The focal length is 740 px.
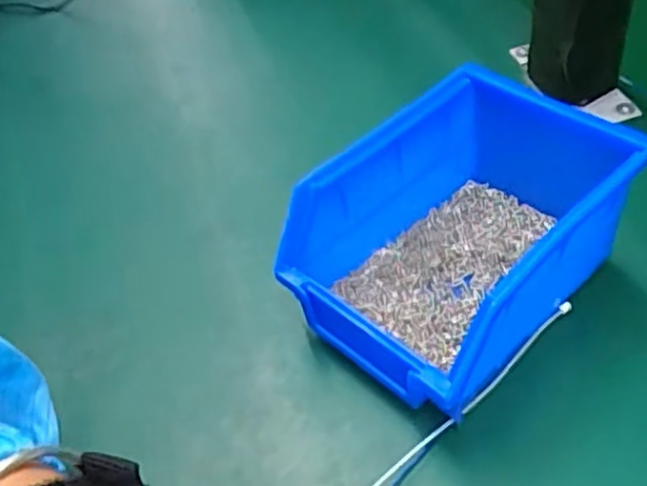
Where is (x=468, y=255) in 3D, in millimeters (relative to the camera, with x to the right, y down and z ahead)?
(74, 6, 367)

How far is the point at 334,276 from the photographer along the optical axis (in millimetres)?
358

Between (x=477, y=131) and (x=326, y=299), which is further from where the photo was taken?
(x=477, y=131)

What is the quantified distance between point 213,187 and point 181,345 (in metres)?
0.12

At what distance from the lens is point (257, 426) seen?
0.32 metres

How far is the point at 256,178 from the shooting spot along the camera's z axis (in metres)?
0.45

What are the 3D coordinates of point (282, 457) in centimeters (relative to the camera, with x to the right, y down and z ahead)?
(-1.6, 9.0, 31.2)

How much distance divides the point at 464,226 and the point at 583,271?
68mm

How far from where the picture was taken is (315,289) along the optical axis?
1.087ft

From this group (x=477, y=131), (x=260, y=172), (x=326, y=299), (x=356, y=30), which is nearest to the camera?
(x=326, y=299)

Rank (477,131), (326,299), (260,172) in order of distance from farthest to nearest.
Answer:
(260,172)
(477,131)
(326,299)

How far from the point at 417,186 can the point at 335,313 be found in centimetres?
9.0

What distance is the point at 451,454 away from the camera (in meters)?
0.30

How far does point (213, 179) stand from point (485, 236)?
0.581 feet

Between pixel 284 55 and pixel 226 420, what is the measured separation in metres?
0.32

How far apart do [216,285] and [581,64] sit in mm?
258

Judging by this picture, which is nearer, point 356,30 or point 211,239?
point 211,239

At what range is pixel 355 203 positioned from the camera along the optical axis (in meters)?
0.35

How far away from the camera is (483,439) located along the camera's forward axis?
0.30m

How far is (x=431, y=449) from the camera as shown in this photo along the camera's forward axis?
0.30 m

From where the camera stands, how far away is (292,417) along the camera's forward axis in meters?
0.33

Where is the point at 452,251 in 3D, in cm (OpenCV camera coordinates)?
(6.6, 0.4, 36.9)
